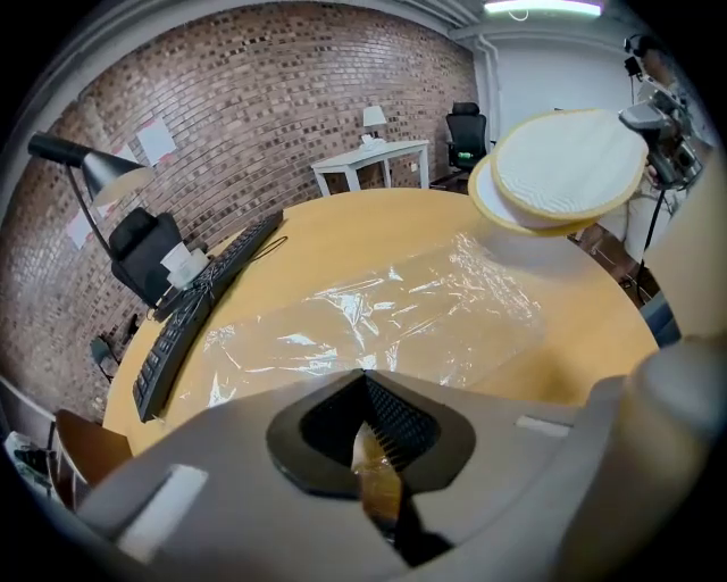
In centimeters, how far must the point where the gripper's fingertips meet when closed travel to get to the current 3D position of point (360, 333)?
3.3

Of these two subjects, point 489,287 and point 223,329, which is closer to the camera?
point 489,287

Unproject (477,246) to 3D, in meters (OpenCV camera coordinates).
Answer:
(0.133, -0.049, 0.171)

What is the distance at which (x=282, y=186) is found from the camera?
1.220 meters

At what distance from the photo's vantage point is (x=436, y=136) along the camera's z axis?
181.4 cm

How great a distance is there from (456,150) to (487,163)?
7.857 ft

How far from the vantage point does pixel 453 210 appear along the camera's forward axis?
9.18 inches

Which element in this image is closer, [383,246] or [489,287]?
[489,287]

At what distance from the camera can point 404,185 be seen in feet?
6.432

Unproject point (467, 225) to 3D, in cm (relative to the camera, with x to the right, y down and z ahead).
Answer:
(14.2, -8.4, 20.0)

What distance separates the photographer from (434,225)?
0.216 m

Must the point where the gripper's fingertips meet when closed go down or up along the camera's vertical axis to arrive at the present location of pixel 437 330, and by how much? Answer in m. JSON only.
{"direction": "up", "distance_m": 0.022}

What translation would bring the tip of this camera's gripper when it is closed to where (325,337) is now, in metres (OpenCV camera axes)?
(-0.039, -0.012, 0.033)

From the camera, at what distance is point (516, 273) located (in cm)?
13.4

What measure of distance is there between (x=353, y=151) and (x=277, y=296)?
1595mm

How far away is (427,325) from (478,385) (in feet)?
0.184

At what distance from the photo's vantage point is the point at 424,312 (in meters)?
0.135

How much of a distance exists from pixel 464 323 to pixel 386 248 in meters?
0.125

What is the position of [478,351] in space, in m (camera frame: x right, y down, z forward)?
(0.082, 0.044, 0.102)

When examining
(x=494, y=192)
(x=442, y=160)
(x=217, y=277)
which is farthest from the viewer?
(x=442, y=160)

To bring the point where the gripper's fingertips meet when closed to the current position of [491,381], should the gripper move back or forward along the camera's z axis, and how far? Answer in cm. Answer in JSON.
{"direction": "back", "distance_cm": 2.3}

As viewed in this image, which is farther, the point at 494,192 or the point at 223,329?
the point at 223,329

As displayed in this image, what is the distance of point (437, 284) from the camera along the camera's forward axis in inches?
5.90

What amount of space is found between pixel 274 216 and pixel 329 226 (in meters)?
0.164

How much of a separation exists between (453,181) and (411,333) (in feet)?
9.541

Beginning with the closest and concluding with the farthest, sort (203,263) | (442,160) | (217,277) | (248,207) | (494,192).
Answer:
(494,192) < (217,277) < (203,263) < (248,207) < (442,160)

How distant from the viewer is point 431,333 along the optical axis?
121mm
